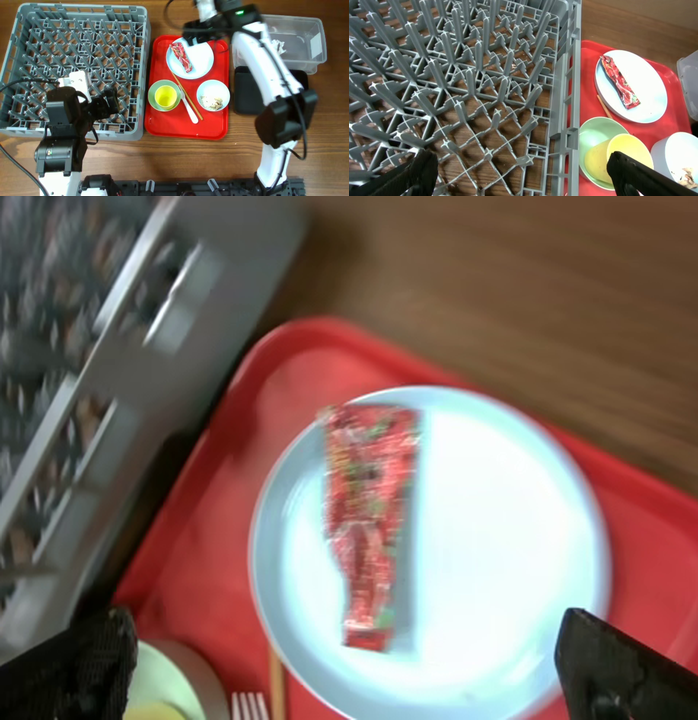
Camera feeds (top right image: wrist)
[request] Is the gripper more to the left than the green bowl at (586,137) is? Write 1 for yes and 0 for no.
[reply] 1
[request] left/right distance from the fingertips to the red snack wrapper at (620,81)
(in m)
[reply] right by 0.218 m
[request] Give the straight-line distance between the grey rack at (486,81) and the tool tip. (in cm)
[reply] about 24.2 cm
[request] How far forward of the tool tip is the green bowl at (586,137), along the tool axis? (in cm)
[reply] about 20.5 cm
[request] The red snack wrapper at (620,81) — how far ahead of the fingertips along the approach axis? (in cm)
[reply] about 30.3 cm
